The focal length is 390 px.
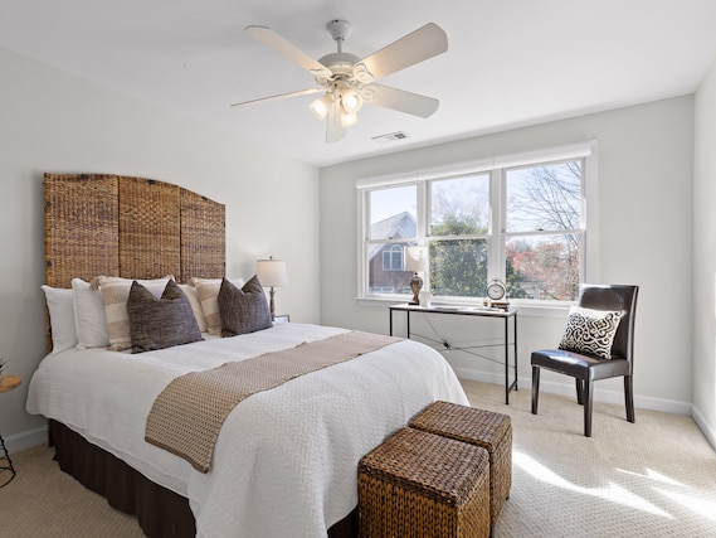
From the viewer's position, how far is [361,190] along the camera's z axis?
499 centimetres

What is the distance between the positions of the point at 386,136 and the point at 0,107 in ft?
10.2

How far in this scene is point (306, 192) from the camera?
5.08 m

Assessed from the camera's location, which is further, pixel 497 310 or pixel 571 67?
pixel 497 310

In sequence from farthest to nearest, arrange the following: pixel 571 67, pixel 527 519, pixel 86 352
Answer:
pixel 571 67, pixel 86 352, pixel 527 519

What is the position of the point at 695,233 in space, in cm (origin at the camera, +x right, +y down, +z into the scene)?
(262, -28, 319)

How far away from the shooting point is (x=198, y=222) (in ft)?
11.8

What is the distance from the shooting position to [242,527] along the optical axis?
4.42 feet

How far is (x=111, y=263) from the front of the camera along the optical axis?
292 cm

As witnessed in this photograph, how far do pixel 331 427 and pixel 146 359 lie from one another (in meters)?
1.17

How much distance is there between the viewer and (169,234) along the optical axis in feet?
10.9

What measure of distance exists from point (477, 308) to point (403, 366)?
207cm

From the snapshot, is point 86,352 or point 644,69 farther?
point 644,69

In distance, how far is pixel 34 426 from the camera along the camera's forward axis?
2.59 m

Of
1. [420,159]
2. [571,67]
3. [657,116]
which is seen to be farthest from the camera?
[420,159]

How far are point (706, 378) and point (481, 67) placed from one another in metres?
2.72

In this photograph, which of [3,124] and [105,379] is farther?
[3,124]

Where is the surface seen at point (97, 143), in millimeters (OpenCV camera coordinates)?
(-1984, -957, 2922)

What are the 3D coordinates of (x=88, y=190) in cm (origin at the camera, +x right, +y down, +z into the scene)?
(-197, -57, 280)

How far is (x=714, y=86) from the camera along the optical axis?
8.99 feet

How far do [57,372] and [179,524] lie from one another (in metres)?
1.28

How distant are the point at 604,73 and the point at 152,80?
3236 mm

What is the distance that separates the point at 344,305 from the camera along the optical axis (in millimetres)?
5106
